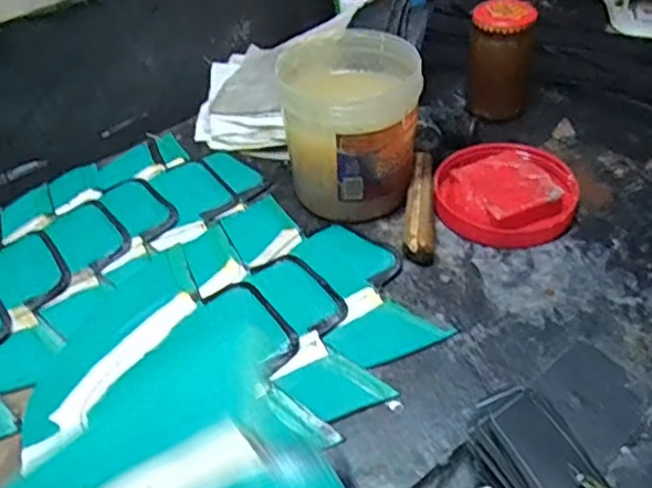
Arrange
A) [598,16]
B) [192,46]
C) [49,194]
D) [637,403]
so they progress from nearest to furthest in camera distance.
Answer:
[637,403]
[49,194]
[192,46]
[598,16]

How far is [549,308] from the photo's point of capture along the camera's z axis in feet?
1.621

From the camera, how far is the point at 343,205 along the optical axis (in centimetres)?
56.9

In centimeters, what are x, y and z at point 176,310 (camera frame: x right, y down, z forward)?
(-11.5, 5.1, 49.7)

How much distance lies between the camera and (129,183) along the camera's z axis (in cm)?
62.2

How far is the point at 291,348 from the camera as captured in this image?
0.466 metres

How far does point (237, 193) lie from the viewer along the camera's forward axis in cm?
60.9

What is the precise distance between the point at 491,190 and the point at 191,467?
1.172 feet

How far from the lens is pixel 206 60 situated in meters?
0.748

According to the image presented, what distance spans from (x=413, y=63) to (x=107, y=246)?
300 millimetres

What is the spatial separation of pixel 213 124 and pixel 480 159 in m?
0.285

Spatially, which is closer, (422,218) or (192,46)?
(422,218)

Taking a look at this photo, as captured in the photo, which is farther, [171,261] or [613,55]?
[613,55]

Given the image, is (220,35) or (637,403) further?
(220,35)

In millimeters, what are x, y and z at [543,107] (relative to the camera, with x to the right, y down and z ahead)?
(230, -145, 689)

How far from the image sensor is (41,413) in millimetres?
448

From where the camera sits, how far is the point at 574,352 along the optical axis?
0.461 metres

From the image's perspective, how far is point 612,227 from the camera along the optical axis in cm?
55.3

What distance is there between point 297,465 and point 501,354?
20.8cm

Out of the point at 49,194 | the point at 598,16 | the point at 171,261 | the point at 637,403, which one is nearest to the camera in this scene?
the point at 637,403

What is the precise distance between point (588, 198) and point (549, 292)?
0.122 meters

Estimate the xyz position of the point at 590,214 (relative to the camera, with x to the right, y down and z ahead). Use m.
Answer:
(0.230, -0.025, 0.565)

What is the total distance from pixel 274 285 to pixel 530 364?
0.200m
